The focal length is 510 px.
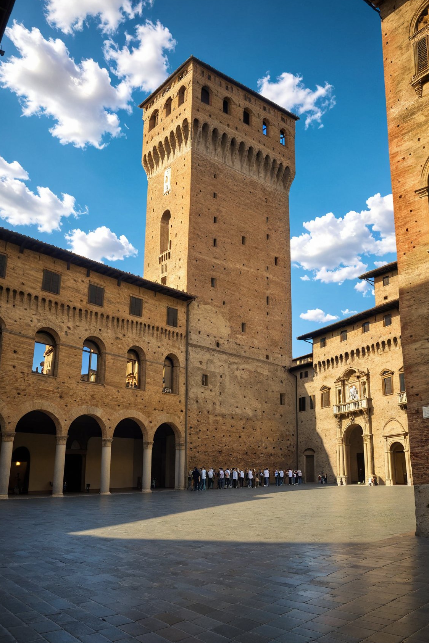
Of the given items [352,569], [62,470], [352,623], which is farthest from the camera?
[62,470]

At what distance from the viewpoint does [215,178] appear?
36.1 meters

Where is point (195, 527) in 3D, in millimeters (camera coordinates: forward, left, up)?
(11894, 448, -4796)

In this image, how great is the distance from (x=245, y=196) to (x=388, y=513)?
1097 inches

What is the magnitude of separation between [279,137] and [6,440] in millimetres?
31165

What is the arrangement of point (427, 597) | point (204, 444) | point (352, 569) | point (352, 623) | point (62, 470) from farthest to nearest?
point (204, 444) > point (62, 470) > point (352, 569) > point (427, 597) > point (352, 623)

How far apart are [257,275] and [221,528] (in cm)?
2665

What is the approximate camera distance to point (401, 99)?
13224 mm

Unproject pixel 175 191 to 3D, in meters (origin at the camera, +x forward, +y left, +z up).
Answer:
(35.88, 2.75, 9.14)

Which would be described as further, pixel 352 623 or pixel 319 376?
pixel 319 376

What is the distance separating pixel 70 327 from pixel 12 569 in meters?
18.0

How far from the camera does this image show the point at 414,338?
11579 millimetres

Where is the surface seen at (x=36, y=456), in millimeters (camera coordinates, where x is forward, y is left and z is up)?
(26857, 9359, -7098)

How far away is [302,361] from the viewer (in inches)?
1542

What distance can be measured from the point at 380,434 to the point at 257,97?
26754 millimetres

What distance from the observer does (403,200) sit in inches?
502

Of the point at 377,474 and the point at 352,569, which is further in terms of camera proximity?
the point at 377,474

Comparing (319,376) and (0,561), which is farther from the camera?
(319,376)

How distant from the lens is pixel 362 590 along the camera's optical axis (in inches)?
239

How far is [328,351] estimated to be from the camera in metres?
35.5

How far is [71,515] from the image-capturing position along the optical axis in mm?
14504

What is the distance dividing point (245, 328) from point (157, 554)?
27161mm

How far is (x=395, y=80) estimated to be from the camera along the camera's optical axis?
530 inches
